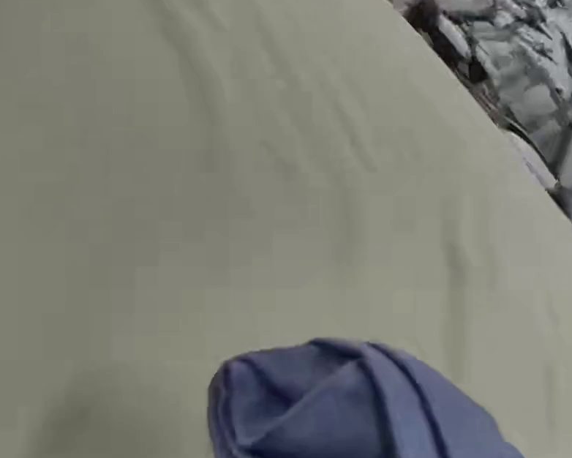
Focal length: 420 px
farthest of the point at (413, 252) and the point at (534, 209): The point at (534, 209).
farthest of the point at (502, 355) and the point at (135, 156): The point at (502, 355).
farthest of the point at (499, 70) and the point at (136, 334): The point at (499, 70).
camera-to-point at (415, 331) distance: 207 millimeters.
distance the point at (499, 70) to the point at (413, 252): 5037 millimeters.
